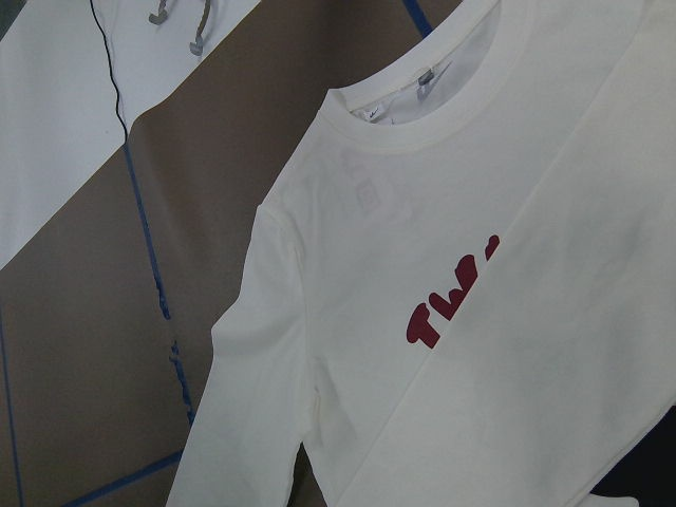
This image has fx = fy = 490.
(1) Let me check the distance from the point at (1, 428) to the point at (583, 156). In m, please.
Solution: 0.884 m
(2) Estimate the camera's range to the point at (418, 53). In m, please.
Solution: 0.416 m
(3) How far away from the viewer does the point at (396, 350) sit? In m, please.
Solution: 0.397 m
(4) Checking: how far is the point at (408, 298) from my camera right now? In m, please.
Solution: 0.397 m
